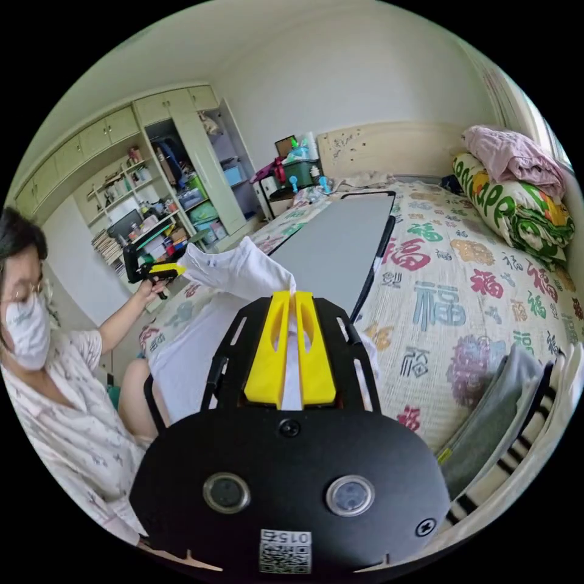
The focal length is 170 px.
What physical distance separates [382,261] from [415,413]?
1.921 feet

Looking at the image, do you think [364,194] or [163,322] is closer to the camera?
[163,322]

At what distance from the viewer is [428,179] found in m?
1.395

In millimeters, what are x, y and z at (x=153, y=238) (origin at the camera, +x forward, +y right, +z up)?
(2461, -2598, 1086)

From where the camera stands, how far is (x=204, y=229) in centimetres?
288.0

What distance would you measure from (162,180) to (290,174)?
2244 millimetres

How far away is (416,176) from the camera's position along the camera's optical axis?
1.494m

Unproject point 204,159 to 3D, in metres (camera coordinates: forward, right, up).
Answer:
(2.296, -1.626, 2.505)

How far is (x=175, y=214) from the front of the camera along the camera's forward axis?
8.035 feet

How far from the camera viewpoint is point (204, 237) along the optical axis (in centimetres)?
296.7

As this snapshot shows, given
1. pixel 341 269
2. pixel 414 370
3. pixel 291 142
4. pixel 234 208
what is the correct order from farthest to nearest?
pixel 234 208 > pixel 291 142 > pixel 341 269 > pixel 414 370

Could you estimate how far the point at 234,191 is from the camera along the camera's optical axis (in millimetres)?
3135

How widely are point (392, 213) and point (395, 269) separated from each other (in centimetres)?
65.8

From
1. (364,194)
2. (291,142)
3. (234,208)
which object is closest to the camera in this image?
(364,194)

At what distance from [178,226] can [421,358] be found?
370.1cm

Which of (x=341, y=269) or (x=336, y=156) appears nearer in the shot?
(x=341, y=269)

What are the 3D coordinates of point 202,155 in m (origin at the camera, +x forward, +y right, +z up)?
(2.237, -1.655, 2.575)

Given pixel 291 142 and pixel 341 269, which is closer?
pixel 341 269

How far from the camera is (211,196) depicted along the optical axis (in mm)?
2672

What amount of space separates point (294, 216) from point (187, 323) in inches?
49.58

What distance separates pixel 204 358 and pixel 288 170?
8.620 ft

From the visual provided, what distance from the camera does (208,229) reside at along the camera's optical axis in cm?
258.4

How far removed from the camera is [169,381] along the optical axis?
54.1 cm
